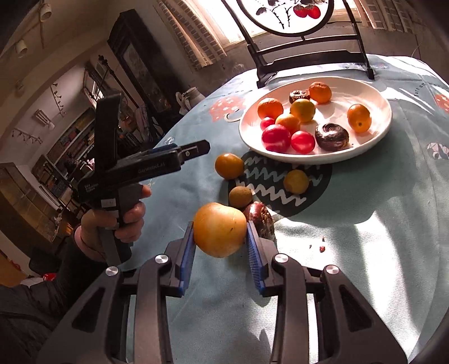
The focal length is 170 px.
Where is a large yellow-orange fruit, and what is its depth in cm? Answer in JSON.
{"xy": [219, 225], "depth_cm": 10.9}
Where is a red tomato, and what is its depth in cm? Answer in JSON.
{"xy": [303, 140], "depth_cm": 18.6}
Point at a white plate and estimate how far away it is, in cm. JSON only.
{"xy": [348, 91], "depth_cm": 22.7}
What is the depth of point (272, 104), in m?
0.25
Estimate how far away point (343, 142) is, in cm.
15.6
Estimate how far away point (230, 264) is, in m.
0.16
